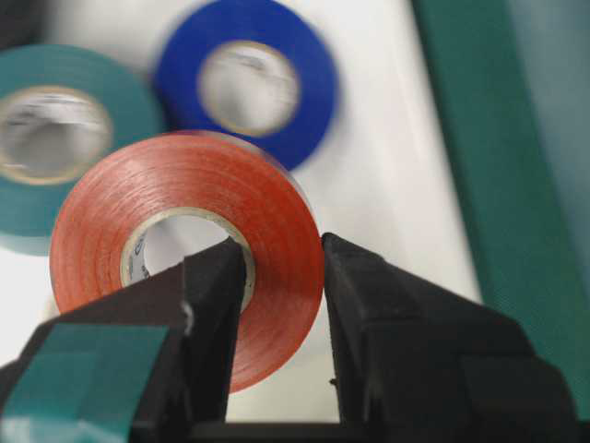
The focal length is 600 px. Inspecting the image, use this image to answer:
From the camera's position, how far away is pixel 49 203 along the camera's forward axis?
0.643ft

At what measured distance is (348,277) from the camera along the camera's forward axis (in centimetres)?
11.4

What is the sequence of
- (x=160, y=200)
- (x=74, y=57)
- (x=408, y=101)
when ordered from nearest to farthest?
1. (x=160, y=200)
2. (x=74, y=57)
3. (x=408, y=101)

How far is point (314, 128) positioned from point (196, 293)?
15.1 cm

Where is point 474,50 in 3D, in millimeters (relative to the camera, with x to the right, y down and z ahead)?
(92, -90, 302)

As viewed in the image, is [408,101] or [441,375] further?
[408,101]

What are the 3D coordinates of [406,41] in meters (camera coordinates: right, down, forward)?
(0.049, -0.081, 0.257)

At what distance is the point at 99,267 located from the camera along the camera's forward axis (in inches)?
5.69

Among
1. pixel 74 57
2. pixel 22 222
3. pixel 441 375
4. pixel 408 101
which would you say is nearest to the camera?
pixel 441 375

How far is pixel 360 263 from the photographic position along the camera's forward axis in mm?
124

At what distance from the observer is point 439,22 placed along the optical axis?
296mm

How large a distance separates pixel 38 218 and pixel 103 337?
0.124m

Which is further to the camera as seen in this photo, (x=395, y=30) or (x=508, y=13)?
(x=508, y=13)

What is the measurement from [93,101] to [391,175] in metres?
0.122

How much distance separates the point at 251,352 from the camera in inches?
6.00

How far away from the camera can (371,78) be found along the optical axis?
0.255m

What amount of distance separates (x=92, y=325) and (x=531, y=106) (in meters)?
0.280

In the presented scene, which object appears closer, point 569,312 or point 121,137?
point 121,137

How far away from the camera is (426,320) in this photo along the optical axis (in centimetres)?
9.1

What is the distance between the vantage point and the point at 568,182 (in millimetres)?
307

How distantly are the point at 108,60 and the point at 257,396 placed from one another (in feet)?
0.470

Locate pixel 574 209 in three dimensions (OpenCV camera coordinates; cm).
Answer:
(14.5, -1.1, 30.7)

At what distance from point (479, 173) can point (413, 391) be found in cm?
23.7
